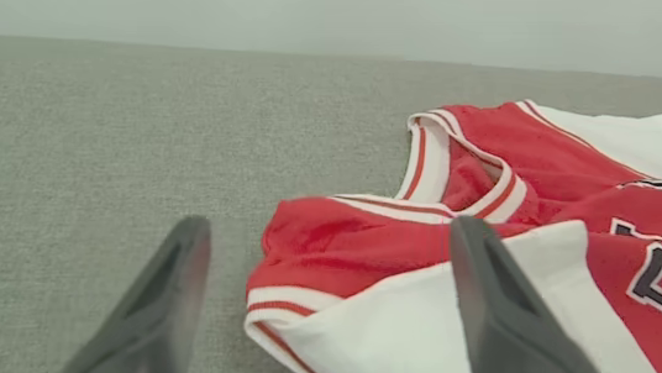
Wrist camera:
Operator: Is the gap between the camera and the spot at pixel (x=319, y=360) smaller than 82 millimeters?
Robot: Nope.
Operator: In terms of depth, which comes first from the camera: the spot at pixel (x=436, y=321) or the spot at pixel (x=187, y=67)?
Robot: The spot at pixel (x=436, y=321).
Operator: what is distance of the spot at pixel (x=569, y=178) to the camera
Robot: 295 millimeters.
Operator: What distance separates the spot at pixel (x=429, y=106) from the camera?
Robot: 378 millimeters.
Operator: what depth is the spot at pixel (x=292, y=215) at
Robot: 212 millimeters.
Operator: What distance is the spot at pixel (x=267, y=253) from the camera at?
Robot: 203 millimeters.
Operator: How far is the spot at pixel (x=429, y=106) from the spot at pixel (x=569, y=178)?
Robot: 110 millimeters.
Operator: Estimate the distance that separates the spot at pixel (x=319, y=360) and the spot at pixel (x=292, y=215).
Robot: 52 millimeters.
